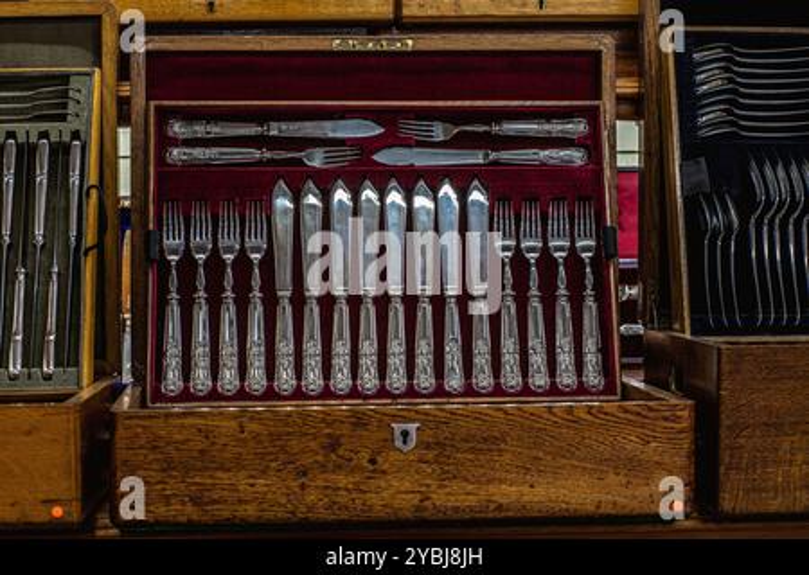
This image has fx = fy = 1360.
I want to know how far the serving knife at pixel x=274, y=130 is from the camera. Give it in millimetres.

That's 1302 millimetres.

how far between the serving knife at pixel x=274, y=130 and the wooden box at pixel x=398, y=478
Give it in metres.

Estimated: 0.368 metres.

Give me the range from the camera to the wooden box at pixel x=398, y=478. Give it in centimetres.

Estimated at 115.1 centimetres.

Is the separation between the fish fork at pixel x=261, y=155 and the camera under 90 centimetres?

No

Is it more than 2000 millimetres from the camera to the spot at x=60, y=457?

No

